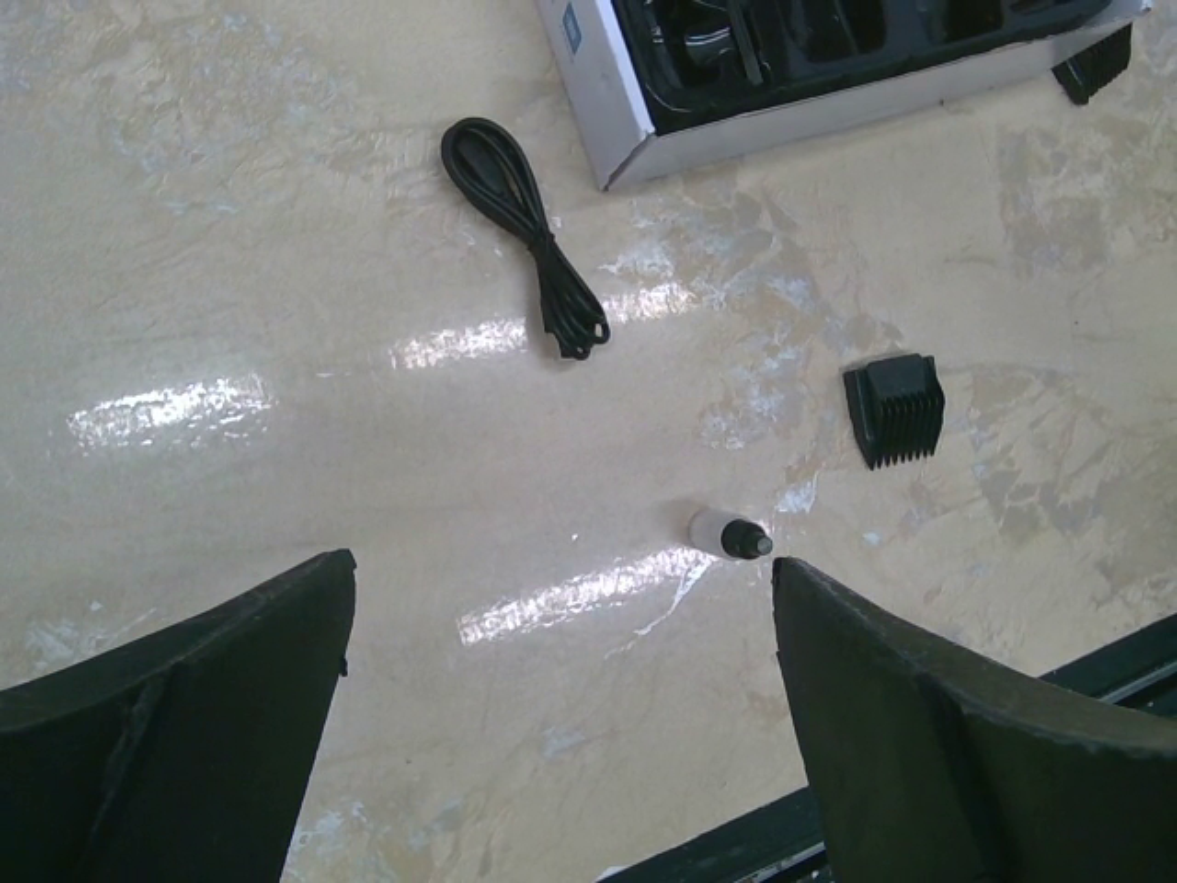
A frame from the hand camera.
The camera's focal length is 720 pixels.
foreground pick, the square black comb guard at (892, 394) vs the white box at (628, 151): The white box.
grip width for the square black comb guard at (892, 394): 5.0 centimeters.
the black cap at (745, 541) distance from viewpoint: 29.9 centimeters.
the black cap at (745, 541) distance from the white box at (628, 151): 16.5 centimeters.
